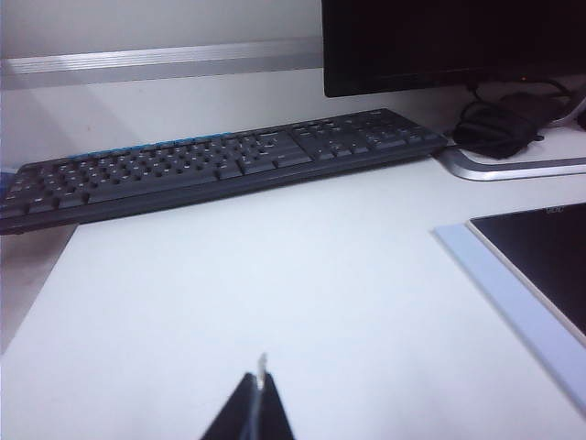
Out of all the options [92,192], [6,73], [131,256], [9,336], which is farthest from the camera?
[6,73]

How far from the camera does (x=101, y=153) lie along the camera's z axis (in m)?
0.45

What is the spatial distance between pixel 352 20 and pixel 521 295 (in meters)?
0.26

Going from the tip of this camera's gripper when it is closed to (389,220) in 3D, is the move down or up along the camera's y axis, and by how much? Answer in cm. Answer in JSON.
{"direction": "up", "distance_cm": 3.9}

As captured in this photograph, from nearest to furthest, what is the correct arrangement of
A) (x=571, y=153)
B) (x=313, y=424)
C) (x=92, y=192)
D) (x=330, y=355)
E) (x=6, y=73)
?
(x=313, y=424) → (x=330, y=355) → (x=92, y=192) → (x=571, y=153) → (x=6, y=73)

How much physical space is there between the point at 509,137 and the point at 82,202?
41.8cm

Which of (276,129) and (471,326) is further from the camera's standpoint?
(276,129)

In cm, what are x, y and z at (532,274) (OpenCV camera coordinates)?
(15.2, 3.5, 27.5)

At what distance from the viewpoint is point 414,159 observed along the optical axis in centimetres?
45.7

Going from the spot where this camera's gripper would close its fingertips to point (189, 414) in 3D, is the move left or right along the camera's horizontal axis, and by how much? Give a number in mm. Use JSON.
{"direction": "left", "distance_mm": 45}

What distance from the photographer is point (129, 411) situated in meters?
0.20

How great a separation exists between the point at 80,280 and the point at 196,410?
0.490 feet

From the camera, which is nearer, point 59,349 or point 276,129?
point 59,349

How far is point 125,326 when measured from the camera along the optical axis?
0.836ft

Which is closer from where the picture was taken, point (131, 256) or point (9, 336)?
point (9, 336)

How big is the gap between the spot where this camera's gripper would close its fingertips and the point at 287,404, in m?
0.12

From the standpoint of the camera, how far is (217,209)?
1.243 feet

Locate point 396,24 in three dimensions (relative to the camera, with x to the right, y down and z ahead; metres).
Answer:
(0.085, -0.175, 0.371)

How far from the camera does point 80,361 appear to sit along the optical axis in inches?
9.18

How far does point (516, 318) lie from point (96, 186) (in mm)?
357

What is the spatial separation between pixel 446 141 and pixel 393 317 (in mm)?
254

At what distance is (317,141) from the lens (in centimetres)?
44.4

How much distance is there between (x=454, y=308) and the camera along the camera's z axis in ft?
0.84

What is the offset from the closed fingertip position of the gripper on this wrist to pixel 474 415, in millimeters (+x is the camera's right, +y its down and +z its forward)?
(90, 53, 100)

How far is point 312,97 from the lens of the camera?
562 mm

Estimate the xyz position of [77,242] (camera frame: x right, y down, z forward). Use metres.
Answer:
(-0.183, 0.017, 0.342)

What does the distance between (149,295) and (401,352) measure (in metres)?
0.17
